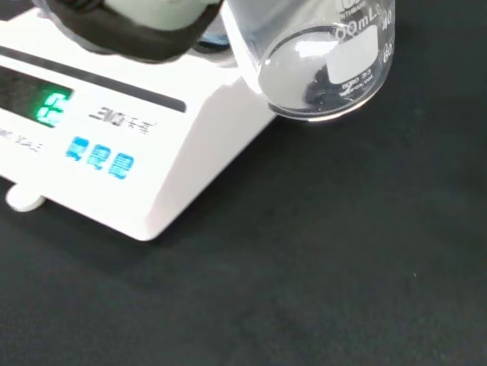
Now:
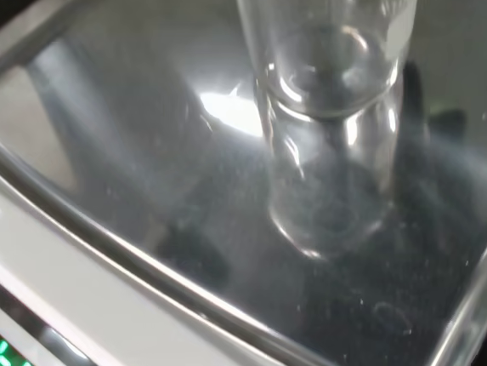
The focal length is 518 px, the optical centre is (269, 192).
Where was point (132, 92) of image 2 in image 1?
out of view
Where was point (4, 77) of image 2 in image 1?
out of view
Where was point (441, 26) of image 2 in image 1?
out of view
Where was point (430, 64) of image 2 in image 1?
out of view
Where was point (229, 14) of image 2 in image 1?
out of view
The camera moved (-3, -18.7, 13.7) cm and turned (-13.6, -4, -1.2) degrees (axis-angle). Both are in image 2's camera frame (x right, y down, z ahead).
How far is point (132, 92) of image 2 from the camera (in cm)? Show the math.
Match in image 1: out of view, so can't triangulate
Depth by eye ≈ 17.8 cm
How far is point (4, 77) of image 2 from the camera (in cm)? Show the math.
Match in image 1: out of view, so can't triangulate
Depth by eye ≈ 18.5 cm
